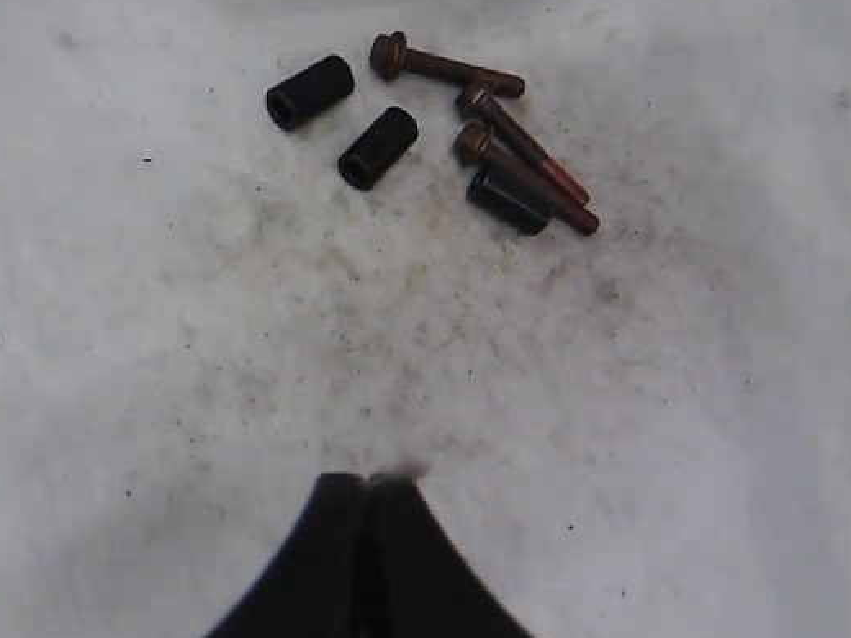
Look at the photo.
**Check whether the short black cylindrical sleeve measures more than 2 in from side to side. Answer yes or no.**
no

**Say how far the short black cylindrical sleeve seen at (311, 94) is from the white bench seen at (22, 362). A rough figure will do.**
It's about 6 in.

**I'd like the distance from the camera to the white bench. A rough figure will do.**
It's roughly 10 in from the lens.

